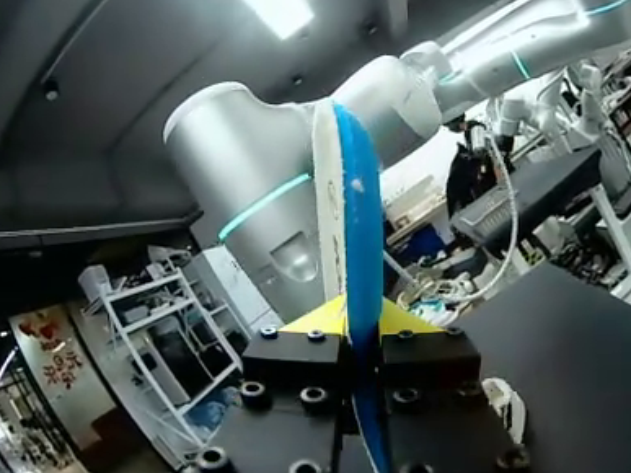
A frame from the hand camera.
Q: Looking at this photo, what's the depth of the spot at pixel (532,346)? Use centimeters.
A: It's about 47.5 centimeters away.
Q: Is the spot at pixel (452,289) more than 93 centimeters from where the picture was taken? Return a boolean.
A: True
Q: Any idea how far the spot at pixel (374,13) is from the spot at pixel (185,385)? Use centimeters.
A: I get 477.8 centimeters.
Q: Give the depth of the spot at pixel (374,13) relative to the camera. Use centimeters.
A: Close to 372.0 centimeters.
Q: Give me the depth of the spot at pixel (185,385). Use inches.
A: 113.2 inches from the camera.
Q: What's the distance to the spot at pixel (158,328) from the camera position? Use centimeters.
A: It's roughly 314.1 centimeters from the lens.
